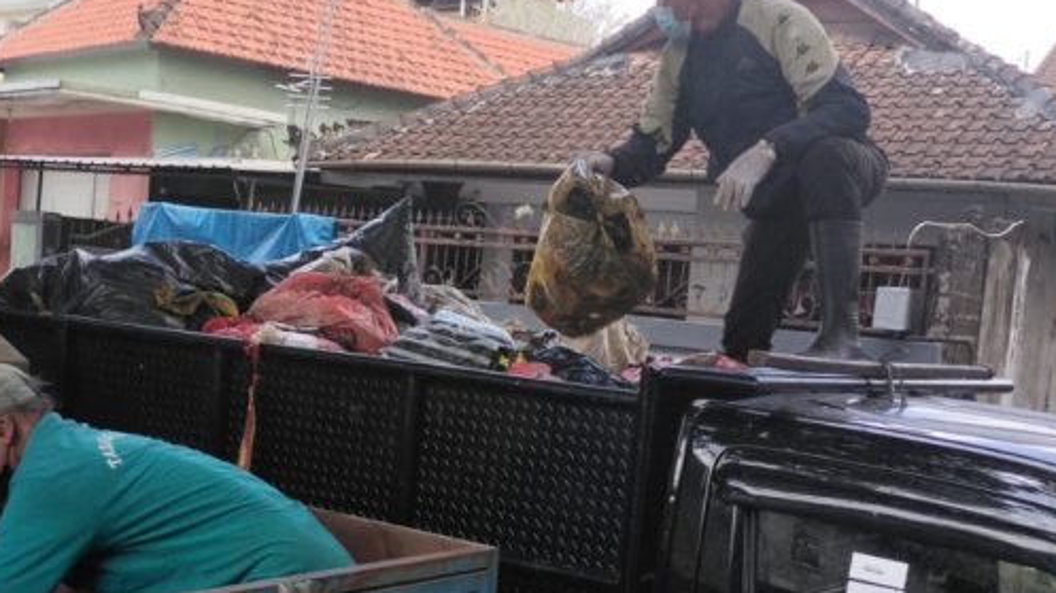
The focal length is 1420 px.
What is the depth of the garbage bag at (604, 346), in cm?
531.2
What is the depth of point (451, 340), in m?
4.068
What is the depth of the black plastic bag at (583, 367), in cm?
393.7
